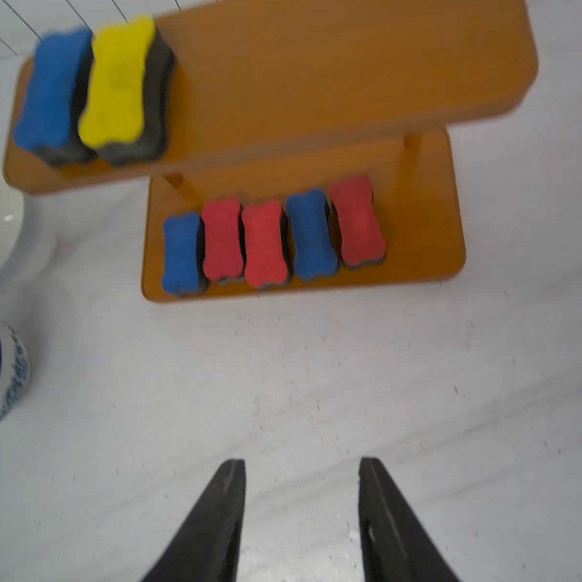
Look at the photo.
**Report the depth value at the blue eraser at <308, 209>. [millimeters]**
It's 276 millimeters away.

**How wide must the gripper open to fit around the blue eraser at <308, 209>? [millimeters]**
About 31 millimeters across.

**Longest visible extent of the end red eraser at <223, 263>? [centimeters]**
around 6.9 centimeters

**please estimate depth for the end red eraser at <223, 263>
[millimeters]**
I'd say 284 millimeters.

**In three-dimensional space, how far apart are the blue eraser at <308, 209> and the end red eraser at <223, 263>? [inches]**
About 3.3 inches.

